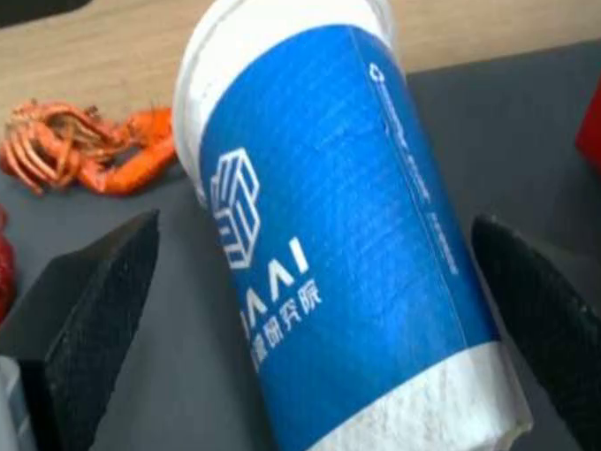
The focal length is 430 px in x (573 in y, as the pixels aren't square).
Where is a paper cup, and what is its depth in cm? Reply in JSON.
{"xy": [335, 237], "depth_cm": 11.0}
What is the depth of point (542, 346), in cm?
10.0
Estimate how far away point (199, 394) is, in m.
0.16
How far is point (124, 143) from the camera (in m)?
0.24
